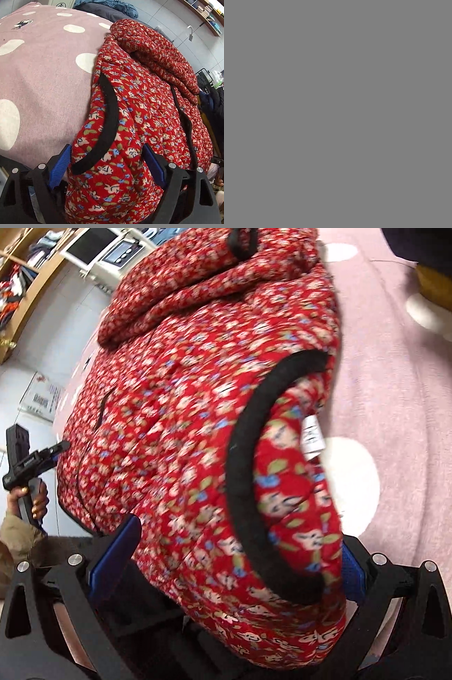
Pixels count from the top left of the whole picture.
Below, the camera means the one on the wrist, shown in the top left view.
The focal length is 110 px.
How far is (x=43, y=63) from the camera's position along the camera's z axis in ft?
0.458

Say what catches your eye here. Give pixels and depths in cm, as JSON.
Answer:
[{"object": "soft mauve cloth", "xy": [27, 72], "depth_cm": 11.9}]

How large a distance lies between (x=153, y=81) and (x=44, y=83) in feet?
0.625

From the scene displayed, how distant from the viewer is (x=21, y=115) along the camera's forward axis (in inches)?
3.75

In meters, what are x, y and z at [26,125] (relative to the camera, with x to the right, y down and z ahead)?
(-0.100, 0.015, 0.094)

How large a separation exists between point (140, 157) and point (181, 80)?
0.293m

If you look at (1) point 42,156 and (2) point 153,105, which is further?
(2) point 153,105

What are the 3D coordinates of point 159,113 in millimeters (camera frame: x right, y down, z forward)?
(76, 1, 160)

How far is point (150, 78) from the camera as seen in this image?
0.628 ft

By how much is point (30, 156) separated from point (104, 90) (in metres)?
0.118

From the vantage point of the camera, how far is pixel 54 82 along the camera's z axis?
135 millimetres

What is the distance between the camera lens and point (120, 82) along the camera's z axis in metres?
0.138

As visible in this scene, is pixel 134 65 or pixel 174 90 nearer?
pixel 134 65

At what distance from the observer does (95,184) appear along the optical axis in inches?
3.21

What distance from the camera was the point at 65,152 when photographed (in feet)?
0.291

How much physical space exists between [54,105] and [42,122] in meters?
0.027

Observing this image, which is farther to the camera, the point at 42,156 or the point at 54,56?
the point at 54,56

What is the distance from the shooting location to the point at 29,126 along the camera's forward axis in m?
0.096
